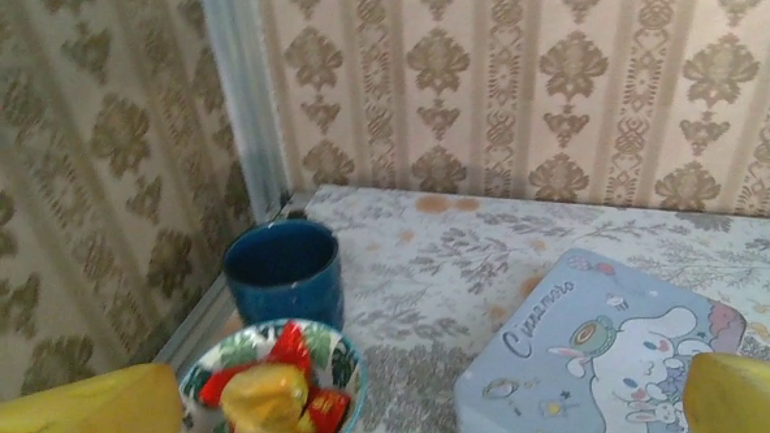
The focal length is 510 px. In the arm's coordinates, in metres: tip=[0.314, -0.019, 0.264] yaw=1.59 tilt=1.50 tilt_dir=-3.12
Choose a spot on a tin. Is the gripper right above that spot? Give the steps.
Tin: at (601, 380)
Going straight down, the gripper lands: below the picture
Error right in the picture ≈ 0.102 m
Error up in the picture ≈ 0.142 m
Picture right, in the arm's axes = (cos(yaw), sin(yaw)) = (cos(1.59), sin(1.59)) = (-0.019, 1.000)
Picture up, in the arm's axes = (-sin(yaw), cos(yaw)) = (-1.000, -0.019)
Move = error right × picture right + error up × picture up = 0.102 × (-0.019, 1.000) + 0.142 × (-1.000, -0.019) = (-0.144, 0.099) m
New position = tip + move = (0.314, -0.019) + (-0.144, 0.099) = (0.170, 0.080) m
Distance to move = √((-0.144)² + 0.099²) = 0.175 m
Lined up (within 0.02 m)? 0.175 ≥ 0.02, so no
